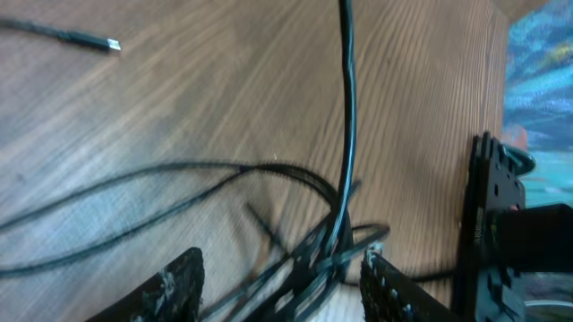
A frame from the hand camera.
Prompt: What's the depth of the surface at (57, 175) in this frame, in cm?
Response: Roughly 17.2 cm from the viewpoint.

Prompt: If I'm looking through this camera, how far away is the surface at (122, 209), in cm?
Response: Its depth is about 18.2 cm.

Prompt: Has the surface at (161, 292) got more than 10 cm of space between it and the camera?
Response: no

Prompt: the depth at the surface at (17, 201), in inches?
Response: It's 6.3 in away.

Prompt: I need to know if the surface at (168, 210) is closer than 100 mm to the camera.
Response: no

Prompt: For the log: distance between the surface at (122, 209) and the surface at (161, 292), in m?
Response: I'd say 0.140 m.

